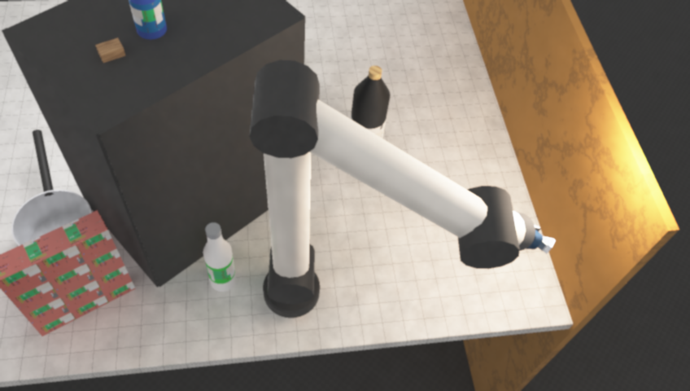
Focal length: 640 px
how far between the box @ (64, 274) and the block @ (110, 50)
[centimeters] Just the number. Answer: 47
Need depth of point (133, 286) from the camera. [centimeters] Just the number. Answer: 145
Quick one: depth of point (513, 60)? [centimeters] Just the number. Answer: 173
How far is the bottle @ (219, 259) from me, looking through this camera? [centimeters] Just the number. Answer: 135
Which is farther out, the box @ (64, 274) or the block @ (110, 50)? Answer: box
is point (278, 285) more distant from the lens than point (352, 5)
Yes or no? Answer: no
What distance separates point (133, 286) from the bottle @ (219, 259)? [centimeters] Just the number. Answer: 24
How far is point (85, 226) from me, looking through this camera? [centimeters] Just the number. Answer: 124
